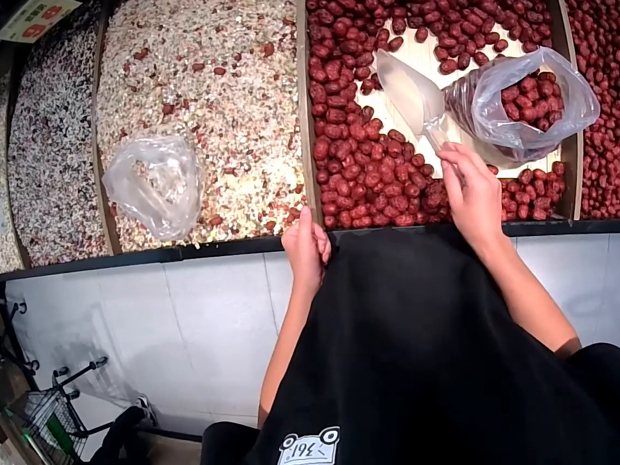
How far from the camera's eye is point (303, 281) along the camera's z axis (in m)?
0.529

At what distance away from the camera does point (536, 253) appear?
129.7 cm

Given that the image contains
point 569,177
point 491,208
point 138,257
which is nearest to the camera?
point 491,208

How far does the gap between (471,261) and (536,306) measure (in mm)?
113

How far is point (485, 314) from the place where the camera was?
31.2 centimetres

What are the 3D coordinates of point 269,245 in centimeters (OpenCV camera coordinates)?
(-8.0, 2.4, 66.4)

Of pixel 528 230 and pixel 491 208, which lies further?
pixel 528 230

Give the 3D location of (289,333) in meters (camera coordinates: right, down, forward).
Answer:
(-0.034, 0.154, 0.498)

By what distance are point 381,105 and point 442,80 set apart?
12.9 centimetres

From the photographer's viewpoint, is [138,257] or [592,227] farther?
[138,257]

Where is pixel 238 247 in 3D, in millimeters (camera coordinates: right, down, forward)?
(-142, 26, 653)

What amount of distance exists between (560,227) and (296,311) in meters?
0.522

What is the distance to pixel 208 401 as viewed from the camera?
1.727 meters

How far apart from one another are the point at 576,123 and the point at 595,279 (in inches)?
57.62

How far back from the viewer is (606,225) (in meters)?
0.492

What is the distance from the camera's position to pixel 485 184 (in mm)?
379

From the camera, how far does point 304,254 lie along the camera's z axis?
53.0 cm

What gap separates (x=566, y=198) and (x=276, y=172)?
58.0 centimetres

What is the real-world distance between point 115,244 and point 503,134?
78.1 cm

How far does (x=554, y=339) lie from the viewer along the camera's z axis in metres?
0.347

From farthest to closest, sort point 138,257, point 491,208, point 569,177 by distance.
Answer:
point 138,257
point 569,177
point 491,208

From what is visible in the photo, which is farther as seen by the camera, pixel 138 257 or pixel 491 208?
pixel 138 257

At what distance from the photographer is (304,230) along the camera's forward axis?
1.760ft
